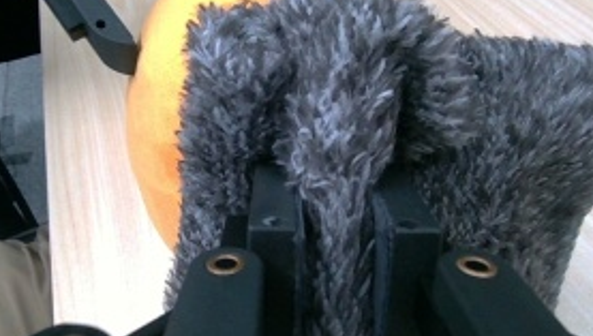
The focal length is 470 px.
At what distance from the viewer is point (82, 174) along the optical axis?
0.865 feet

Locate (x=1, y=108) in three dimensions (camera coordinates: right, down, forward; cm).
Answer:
(-96.9, -19.7, 147.7)

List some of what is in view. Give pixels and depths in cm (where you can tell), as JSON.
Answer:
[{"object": "grey fuzzy cloth", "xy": [422, 114], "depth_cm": 8.5}, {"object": "orange plush toy", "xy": [168, 18]}]

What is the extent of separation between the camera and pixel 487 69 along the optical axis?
9.1cm

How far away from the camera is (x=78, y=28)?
0.149 m

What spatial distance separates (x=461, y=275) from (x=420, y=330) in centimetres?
1.3

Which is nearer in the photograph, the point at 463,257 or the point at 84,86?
the point at 463,257

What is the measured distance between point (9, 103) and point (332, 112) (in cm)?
171.1

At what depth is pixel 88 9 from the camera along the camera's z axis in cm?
14.4

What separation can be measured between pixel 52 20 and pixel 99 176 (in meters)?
0.195

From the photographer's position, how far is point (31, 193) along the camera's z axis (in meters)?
1.218

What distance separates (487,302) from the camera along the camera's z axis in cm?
6.2

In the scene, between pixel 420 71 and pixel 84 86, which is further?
pixel 84 86

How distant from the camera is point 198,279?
6.3 centimetres

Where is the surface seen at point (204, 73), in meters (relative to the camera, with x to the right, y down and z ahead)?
(-0.016, -0.016, 0.080)

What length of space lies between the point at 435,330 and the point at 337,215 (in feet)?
0.074

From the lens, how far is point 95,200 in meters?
0.250

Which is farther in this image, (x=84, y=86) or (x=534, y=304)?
(x=84, y=86)
